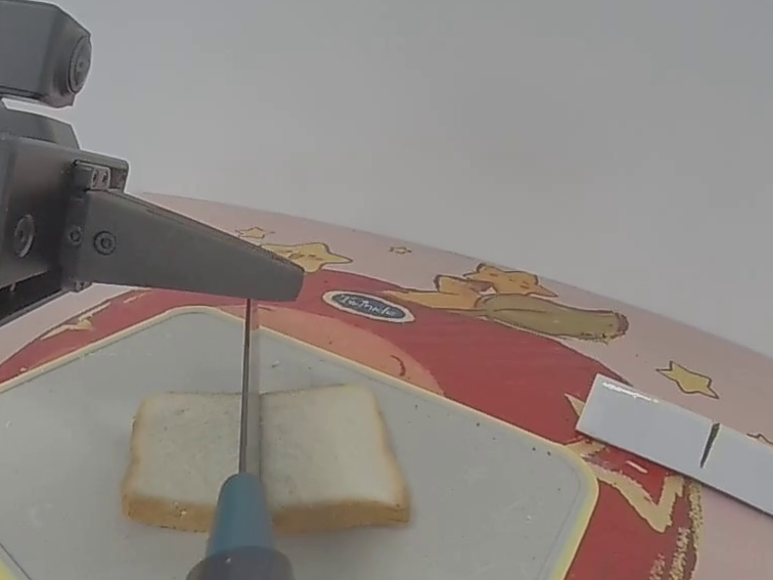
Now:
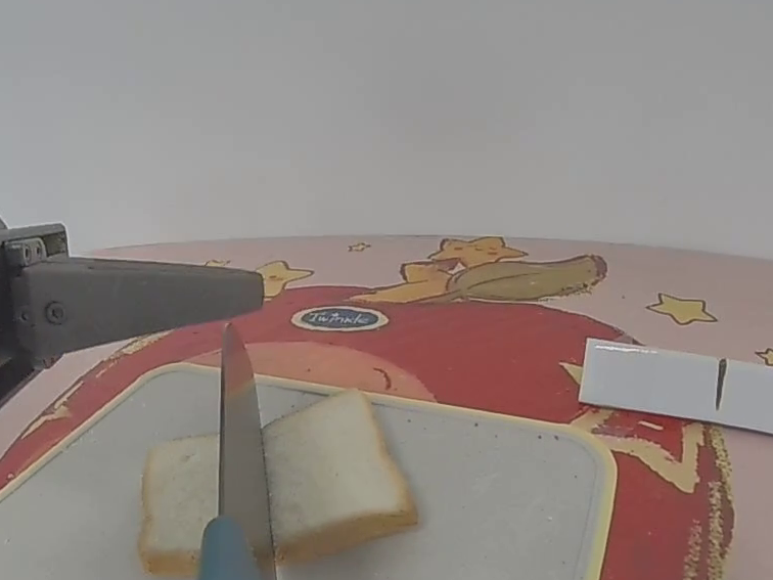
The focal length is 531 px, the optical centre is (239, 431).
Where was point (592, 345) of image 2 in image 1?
[599, 381]
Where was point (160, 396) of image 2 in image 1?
[184, 331]
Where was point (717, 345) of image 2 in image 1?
[713, 413]
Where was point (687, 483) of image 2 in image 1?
[659, 523]
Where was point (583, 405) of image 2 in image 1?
[578, 434]
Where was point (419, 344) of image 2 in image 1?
[439, 346]
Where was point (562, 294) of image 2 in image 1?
[581, 338]
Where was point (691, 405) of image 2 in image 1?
[678, 457]
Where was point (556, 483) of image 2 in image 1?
[541, 490]
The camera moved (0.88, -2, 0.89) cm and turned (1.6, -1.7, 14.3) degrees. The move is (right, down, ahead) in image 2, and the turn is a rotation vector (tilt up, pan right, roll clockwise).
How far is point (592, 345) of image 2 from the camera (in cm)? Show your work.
Same point in image 1: (599, 381)
Lens distortion: too large to triangulate
Depth ≈ 19.0 cm
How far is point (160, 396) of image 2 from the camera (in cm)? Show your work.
Same point in image 1: (184, 331)
Lens distortion: small
Without the rotation = (184, 331) rotated by (-1.6, 1.7, -14.3) degrees = (179, 361)
Parallax in y = 361 − 396 = -35 px
Pixels from centre = 361 − 431 = -70 px
Depth = (focal length × move down − pixels from centre × move ahead) / parallax = (531 × (-2) − (-70) × 0.89) / (-35) = (-1062 − (-62.3)) / (-35) = -999.7 / (-35) = 28.6 cm
